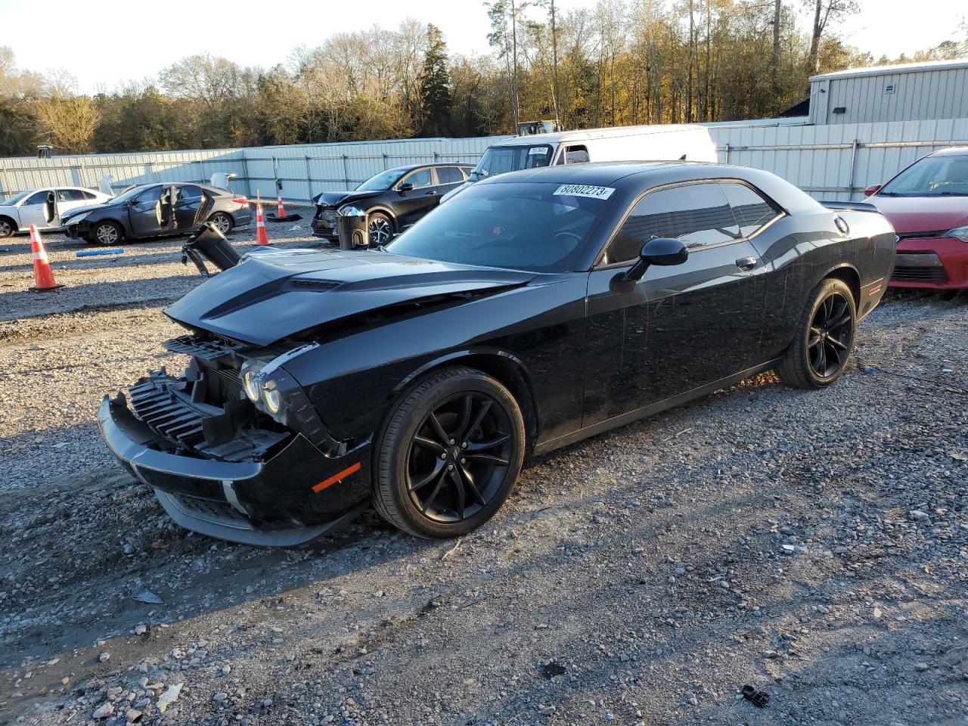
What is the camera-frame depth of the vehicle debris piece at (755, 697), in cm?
238.5
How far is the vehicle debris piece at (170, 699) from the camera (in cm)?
244.3
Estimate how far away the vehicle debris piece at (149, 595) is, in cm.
304.7
